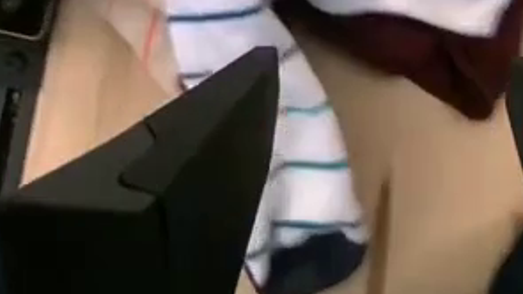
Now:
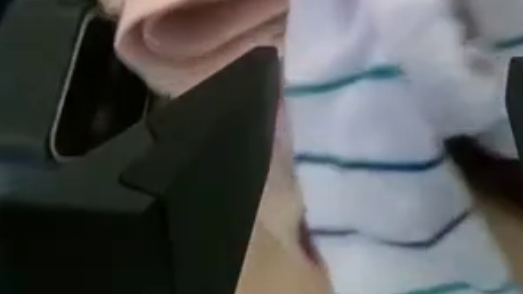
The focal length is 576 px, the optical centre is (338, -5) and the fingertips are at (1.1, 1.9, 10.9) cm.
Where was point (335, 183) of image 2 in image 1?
[193, 33]
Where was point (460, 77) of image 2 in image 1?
out of view
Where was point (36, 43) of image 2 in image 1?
out of view
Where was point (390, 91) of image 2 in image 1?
out of view
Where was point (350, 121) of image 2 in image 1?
out of view
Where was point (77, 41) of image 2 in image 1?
out of view
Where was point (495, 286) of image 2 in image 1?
[312, 105]
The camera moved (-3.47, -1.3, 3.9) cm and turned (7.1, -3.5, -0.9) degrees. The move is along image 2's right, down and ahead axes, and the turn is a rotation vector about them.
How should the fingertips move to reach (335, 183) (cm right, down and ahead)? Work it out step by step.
In image 1: (193, 33)
Lens distortion: small
With the camera's turn undone = (193, 33) rotated by (-7.1, 3.5, 0.9) degrees = (227, 103)
Parallax in x = 227 - 335 = -108 px
Pixels from centre = 227 - 338 = -111 px
Depth = (focal length * move right - pixels from centre * move ahead) / parallax = (576 * (-3.47) - (-111) * 3.9) / (-108) = (-1998.72 - (-432.9)) / (-108) = -1565.82 / (-108) = 14.5 cm
Right of the camera = (x - centre x) * depth / focal length = (335 - 338) * 14.5 / 576 = -0.1 cm
Down from the camera = (y - centre y) * depth / focal length = (183 - (-5)) * 14.5 / 576 = 4.7 cm
From the fingertips = (right, down, depth) - fingertips = (-0.1, 4.7, 14.5) - (1.1, 1.9, 10.9) = (-1.2, 2.8, 3.6) cm
Is that point where the fingertips would close? no
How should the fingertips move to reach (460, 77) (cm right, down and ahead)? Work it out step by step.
In image 1: out of view, so can't triangulate
Depth by eye ~ 12.2 cm
Right of the camera = (x - centre x) * depth / focal length = (460 - 338) * 12.2 / 576 = 2.6 cm
Down from the camera = (y - centre y) * depth / focal length = (77 - (-5)) * 12.2 / 576 = 1.7 cm
From the fingertips = (right, down, depth) - fingertips = (2.6, 1.7, 12.2) - (1.1, 1.9, 10.9) = (1.5, -0.2, 1.3) cm
Is that point where the fingertips would close? maybe
